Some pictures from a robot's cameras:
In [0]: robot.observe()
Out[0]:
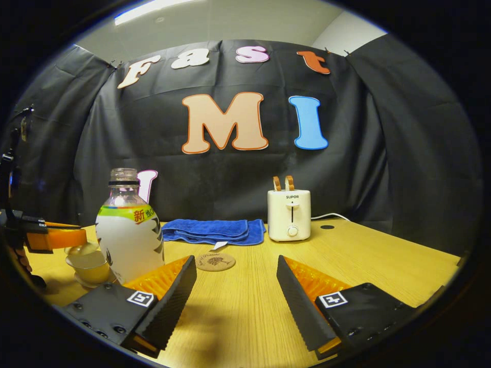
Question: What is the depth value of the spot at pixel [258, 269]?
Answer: 30.1 centimetres

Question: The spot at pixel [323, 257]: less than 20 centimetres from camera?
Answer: No

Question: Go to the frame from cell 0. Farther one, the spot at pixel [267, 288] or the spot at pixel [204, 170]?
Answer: The spot at pixel [204, 170]

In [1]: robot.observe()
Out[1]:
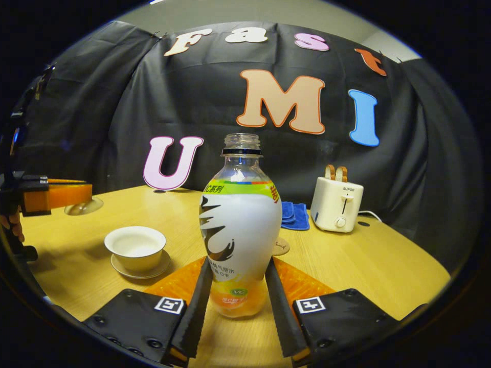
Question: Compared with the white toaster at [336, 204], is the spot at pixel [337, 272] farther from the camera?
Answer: No

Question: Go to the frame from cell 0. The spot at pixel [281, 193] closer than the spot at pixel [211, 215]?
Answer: Yes

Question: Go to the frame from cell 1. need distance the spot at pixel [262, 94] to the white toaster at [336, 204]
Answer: 57.0 centimetres

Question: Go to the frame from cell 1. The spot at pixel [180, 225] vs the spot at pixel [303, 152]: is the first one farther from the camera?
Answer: No

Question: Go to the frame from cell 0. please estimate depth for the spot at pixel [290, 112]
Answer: 65.8 centimetres

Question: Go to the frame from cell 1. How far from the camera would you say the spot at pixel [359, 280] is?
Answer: 19.2 centimetres

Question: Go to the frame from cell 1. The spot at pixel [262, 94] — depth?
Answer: 60.5 centimetres

